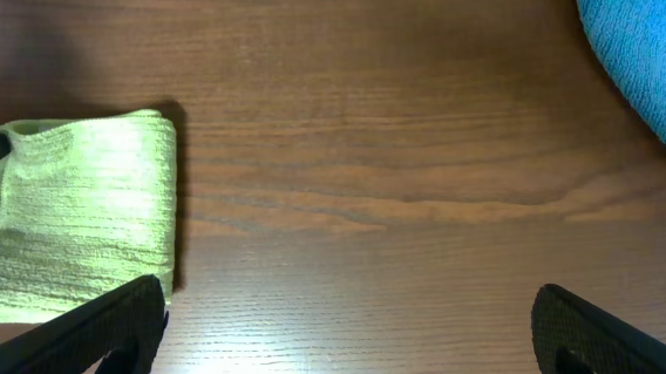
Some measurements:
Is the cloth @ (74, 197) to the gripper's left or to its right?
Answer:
Left.
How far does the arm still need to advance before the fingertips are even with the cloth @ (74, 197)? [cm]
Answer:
17.5 centimetres.
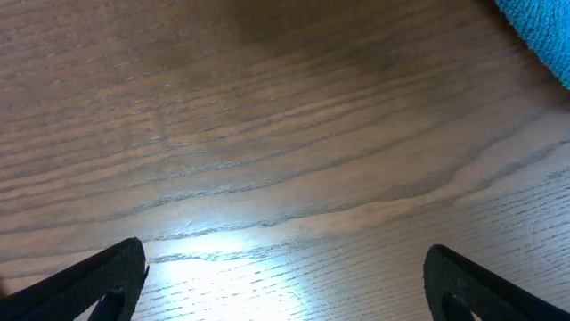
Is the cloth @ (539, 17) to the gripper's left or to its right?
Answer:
Right.
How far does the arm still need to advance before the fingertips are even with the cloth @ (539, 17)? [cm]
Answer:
11.0 centimetres.
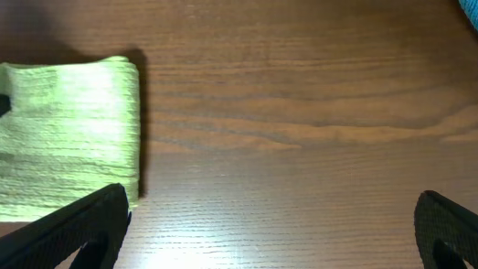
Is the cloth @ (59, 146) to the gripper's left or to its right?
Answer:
Left.
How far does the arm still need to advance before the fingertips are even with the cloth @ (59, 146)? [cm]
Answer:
16.2 centimetres.
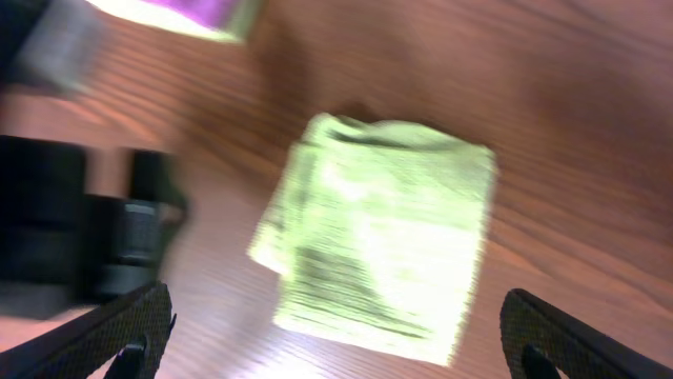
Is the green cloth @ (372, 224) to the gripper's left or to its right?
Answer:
Right.
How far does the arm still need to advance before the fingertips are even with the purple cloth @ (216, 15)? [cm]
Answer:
25.7 centimetres.
